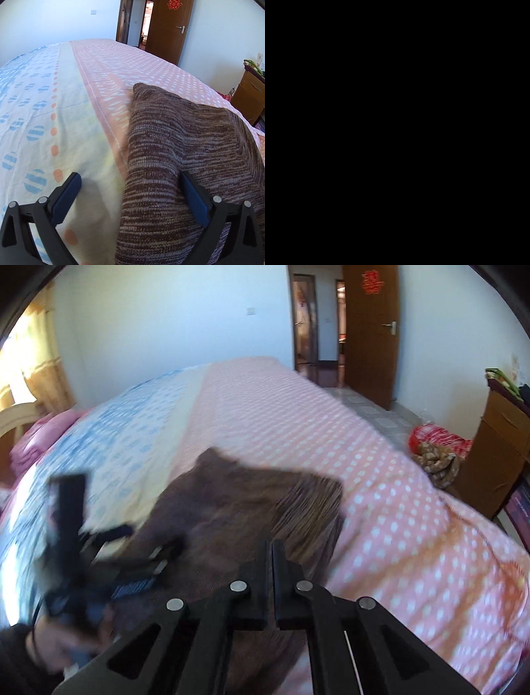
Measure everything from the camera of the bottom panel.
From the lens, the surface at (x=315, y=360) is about 321cm away.
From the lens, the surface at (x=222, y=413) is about 44cm away.
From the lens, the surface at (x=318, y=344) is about 306cm away.
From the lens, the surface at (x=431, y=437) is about 106cm away.
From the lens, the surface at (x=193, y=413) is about 47cm away.
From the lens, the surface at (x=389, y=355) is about 142cm away.
